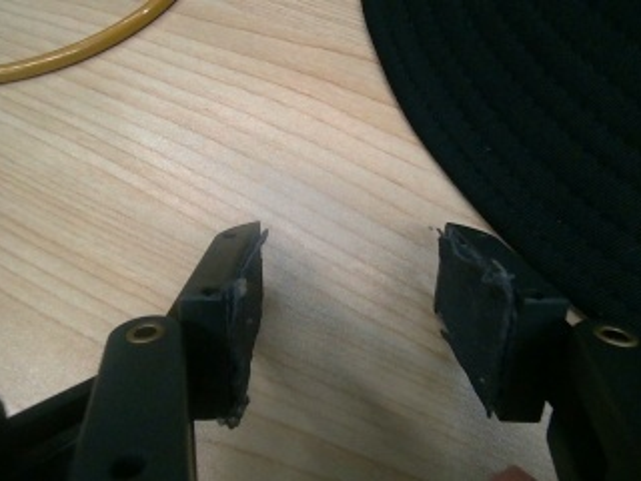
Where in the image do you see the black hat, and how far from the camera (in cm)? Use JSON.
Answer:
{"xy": [605, 129], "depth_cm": 11.3}

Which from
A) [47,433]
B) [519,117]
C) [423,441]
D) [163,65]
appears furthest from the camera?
[163,65]

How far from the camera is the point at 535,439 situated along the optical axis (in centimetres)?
9.8

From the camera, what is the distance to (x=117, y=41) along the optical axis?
150 mm

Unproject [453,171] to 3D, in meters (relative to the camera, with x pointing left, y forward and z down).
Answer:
(-0.038, 0.125, -0.020)

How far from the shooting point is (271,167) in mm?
129

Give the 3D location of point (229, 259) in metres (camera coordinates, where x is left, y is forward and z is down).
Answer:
(0.017, 0.079, 0.003)

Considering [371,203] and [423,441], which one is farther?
[371,203]

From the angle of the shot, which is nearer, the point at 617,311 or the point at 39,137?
the point at 617,311

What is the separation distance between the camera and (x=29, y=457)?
5.9cm

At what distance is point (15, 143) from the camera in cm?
13.1

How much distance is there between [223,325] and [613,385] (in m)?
0.055

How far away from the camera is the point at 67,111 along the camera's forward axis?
13.7 centimetres

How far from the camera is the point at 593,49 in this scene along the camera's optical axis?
0.117 metres

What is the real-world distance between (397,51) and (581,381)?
11.5 centimetres

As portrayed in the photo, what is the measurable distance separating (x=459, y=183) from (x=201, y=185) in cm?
7.4

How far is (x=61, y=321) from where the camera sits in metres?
0.107

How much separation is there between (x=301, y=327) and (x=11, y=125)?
0.113 meters
